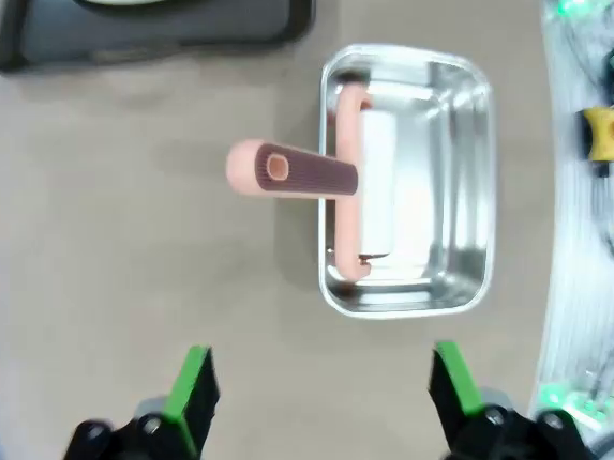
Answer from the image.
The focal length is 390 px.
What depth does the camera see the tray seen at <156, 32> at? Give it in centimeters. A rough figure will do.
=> 28
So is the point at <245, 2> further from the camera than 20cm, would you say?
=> Yep
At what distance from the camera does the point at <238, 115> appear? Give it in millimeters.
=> 293
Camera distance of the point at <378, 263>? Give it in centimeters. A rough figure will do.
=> 31
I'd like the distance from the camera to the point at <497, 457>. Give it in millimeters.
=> 87
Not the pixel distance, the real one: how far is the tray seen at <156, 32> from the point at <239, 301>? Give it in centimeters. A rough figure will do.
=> 23
